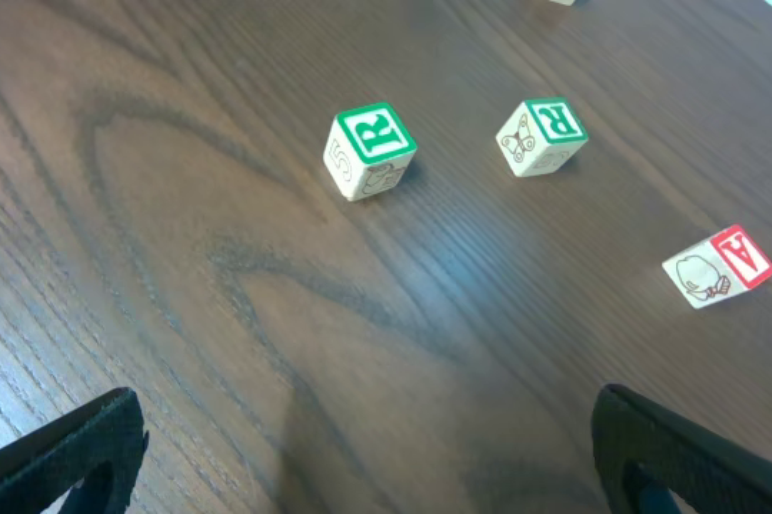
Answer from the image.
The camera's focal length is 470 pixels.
In the left-right direction, how far is the white cube seen at (722, 269) from the fingers (cm)? Digits only. Count left as positive. Answer: -18.1
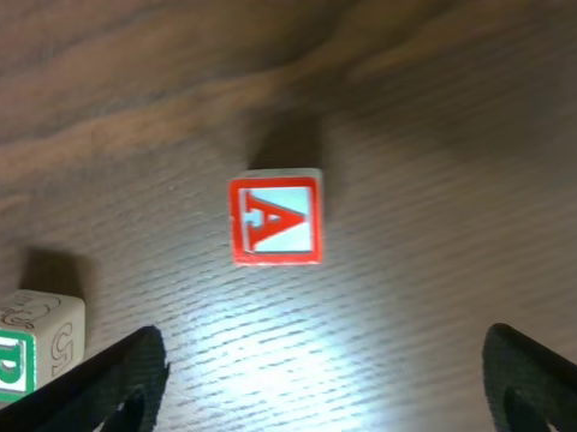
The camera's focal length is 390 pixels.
In the left-right direction, how far is the cube seen at (275, 196) from the fingers (cm)? Digits only. Count left as positive. Answer: 1.4
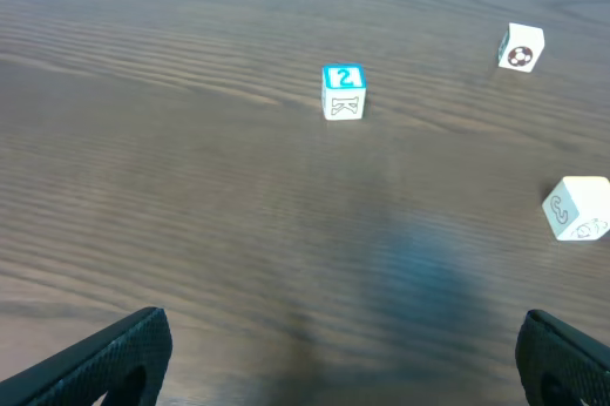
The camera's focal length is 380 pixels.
In the left-right direction, how far is the white cube seen at (584, 208) from the fingers (cm)? Digits only. Count left as positive. Answer: -14.6
